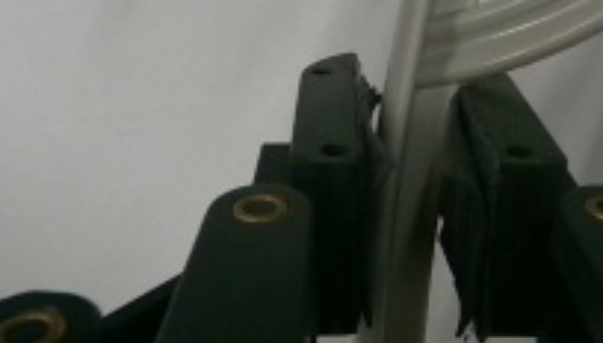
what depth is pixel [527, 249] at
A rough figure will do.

3 inches

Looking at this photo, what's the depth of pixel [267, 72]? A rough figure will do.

7 inches

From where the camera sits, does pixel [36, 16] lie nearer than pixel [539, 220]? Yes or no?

no

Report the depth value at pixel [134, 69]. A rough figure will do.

7 inches

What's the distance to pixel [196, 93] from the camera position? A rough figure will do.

7 inches

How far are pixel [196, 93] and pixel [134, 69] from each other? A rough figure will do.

1 inch

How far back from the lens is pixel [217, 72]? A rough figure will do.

7 inches

